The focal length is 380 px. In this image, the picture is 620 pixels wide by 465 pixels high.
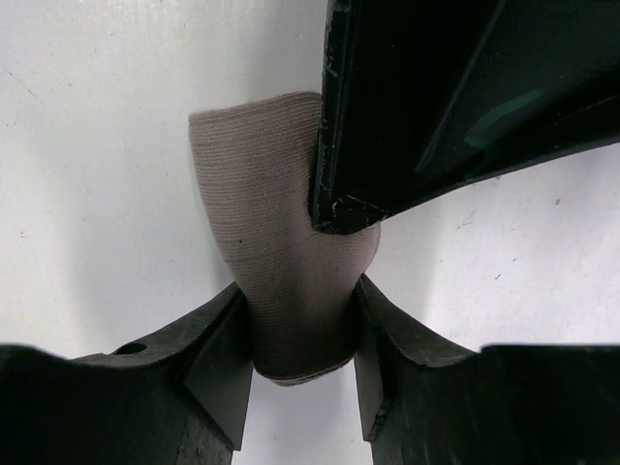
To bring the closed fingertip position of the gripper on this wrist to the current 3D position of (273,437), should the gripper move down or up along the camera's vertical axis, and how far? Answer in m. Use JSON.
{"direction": "down", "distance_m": 0.086}

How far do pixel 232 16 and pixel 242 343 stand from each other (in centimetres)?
9.8

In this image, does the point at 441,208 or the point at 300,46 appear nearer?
the point at 300,46

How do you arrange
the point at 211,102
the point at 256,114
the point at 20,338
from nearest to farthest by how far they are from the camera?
the point at 256,114 → the point at 211,102 → the point at 20,338

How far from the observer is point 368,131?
83mm

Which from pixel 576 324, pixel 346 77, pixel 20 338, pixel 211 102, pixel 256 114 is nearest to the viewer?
pixel 346 77

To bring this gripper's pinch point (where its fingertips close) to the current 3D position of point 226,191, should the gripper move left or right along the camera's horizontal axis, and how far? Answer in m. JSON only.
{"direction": "left", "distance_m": 0.020}

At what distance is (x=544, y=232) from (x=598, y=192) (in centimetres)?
2.7

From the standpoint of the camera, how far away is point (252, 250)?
10.5 centimetres

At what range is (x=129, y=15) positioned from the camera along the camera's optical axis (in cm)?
11.1

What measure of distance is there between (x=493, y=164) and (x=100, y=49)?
11.6 cm

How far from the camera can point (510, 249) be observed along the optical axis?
0.17 m

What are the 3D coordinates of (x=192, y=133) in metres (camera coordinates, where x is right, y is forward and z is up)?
(-0.035, 0.107, 0.027)

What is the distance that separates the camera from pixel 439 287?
167 millimetres

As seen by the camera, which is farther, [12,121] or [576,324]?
[576,324]

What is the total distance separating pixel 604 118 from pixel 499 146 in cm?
1.9

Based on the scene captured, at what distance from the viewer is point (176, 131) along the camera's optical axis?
12.6 centimetres

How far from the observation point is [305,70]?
0.12m

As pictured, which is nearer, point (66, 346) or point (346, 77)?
point (346, 77)

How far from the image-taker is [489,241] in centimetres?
16.1

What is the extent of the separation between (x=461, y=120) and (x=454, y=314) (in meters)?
0.12

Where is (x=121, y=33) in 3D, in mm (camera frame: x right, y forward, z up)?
(-59, 112, 59)

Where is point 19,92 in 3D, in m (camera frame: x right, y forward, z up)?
(-0.091, 0.115, 0.042)

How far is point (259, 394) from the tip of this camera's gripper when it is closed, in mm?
69

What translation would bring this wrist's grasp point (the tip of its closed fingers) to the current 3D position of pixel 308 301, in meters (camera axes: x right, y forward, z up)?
(0.003, -0.041, -0.002)

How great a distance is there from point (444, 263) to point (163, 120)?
12.2 cm

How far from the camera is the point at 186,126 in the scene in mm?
126
